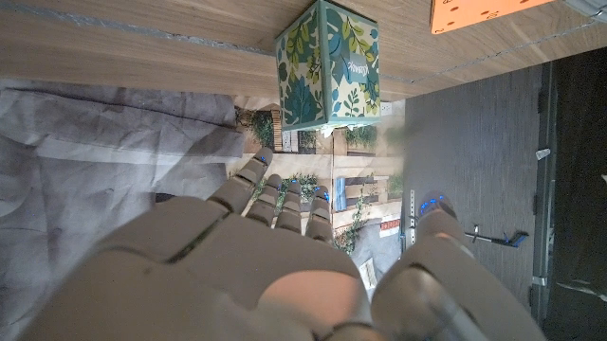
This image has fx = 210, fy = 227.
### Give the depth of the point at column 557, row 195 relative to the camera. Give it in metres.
1.301 m or so.

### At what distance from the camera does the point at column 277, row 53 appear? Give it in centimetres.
Depth: 31.5 cm.

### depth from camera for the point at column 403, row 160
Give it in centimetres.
That's 107.4 cm.

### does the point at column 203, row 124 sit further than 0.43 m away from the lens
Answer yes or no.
yes

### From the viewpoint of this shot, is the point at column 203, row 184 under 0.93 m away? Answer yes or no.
yes

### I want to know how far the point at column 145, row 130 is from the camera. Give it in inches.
I'd estimate 18.9 in.

